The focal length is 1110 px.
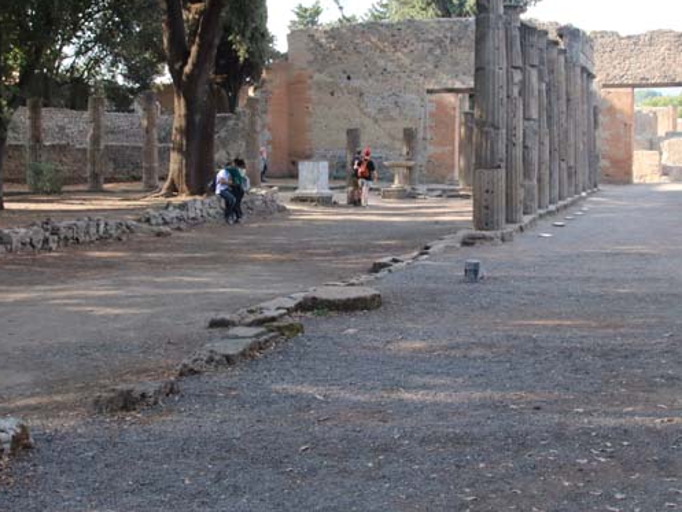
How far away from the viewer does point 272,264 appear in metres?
14.8

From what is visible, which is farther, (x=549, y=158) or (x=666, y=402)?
(x=549, y=158)

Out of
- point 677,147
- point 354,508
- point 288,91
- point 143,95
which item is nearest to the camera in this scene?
point 354,508

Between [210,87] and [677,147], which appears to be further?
[677,147]

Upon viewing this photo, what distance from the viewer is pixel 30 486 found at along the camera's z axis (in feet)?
15.8

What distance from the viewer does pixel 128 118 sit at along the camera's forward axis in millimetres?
42396

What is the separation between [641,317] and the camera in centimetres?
925

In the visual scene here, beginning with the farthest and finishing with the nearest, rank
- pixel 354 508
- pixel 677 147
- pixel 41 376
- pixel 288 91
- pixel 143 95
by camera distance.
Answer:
1. pixel 677 147
2. pixel 288 91
3. pixel 143 95
4. pixel 41 376
5. pixel 354 508

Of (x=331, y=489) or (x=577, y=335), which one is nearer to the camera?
(x=331, y=489)

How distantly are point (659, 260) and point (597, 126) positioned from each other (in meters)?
26.6

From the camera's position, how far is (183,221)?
68.7 ft

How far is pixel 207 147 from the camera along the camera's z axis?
26202 mm

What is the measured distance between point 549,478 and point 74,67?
31842mm

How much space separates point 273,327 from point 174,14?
17509mm

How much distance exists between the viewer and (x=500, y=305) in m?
10.0

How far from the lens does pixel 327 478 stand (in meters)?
4.89

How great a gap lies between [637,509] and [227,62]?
29314 millimetres

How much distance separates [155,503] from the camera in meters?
4.59

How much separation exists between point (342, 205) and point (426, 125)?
12894 millimetres

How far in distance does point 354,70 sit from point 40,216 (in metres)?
21.8

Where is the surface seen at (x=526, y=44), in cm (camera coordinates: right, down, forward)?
(347, -396, 2061)

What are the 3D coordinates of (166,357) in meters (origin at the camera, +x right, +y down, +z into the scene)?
(-1.26, 0.73, 8.01)

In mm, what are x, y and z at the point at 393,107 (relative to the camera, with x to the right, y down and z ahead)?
(1926, -5489, 40741)
